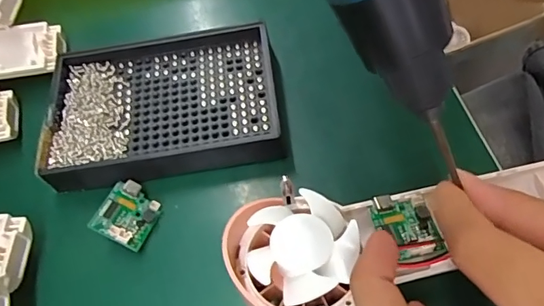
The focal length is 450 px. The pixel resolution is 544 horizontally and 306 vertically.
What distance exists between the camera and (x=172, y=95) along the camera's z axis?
28.4 centimetres

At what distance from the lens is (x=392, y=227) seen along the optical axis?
207 millimetres

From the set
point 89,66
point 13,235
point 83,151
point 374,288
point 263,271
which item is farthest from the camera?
point 89,66

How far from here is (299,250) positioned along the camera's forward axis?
0.187 meters

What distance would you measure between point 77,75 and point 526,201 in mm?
267

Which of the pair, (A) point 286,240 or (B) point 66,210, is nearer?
(A) point 286,240

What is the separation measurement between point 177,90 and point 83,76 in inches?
2.54

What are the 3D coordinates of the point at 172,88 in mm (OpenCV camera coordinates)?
(-62, -40, 286)

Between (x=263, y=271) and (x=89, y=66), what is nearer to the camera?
(x=263, y=271)

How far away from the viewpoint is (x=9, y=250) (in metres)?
0.235

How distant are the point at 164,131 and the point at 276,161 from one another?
69mm

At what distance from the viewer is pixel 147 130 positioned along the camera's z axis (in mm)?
273

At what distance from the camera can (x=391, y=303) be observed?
147mm

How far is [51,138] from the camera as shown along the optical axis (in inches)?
10.79

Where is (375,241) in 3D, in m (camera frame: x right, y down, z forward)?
(0.039, 0.033, 0.167)

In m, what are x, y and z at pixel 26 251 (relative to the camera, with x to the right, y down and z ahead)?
(-0.129, 0.052, 0.242)

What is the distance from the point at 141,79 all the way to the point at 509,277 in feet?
0.784

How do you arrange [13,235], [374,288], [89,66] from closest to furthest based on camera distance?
[374,288] < [13,235] < [89,66]

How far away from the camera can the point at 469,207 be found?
15.8cm

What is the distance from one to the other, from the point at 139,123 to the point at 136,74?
0.127ft

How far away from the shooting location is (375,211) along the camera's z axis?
21.3 centimetres
